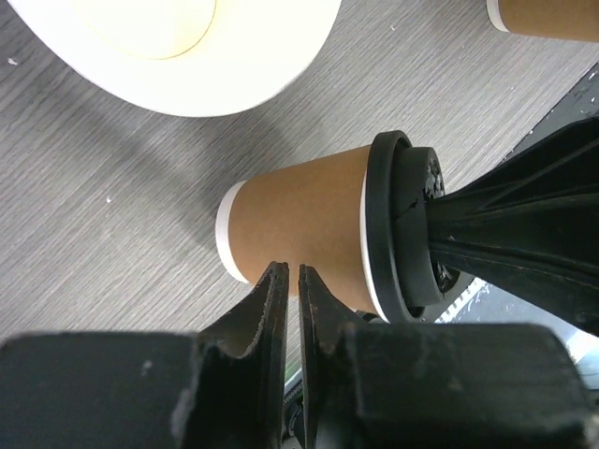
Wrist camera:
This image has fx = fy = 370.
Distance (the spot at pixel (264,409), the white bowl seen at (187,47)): 16.3 cm
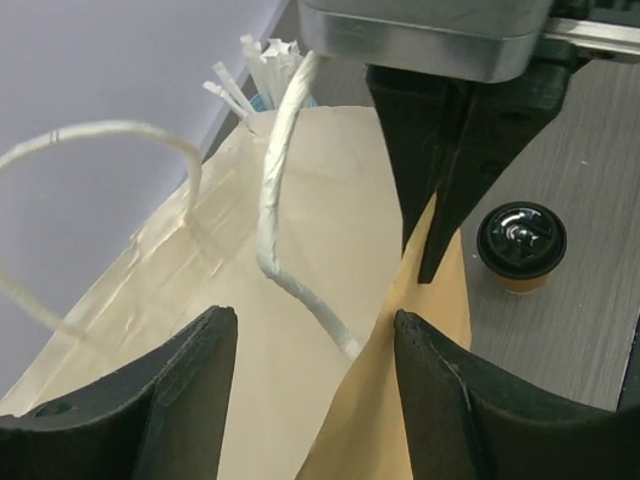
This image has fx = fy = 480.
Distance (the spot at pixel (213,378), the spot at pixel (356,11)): 8.6 cm
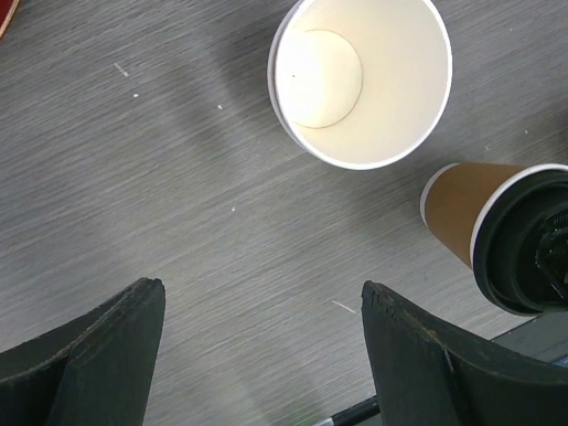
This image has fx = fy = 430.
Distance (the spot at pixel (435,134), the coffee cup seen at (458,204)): 7.1 cm
